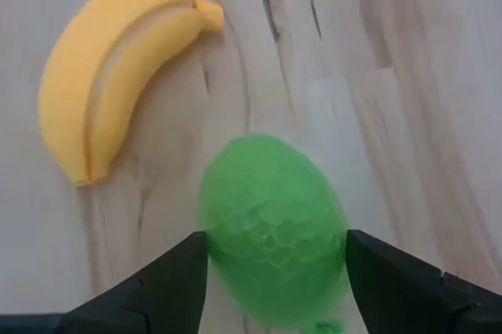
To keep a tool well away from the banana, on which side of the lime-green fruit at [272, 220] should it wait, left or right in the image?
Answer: right
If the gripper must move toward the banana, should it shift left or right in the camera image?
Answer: left
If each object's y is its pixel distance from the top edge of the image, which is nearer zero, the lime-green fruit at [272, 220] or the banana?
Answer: the banana
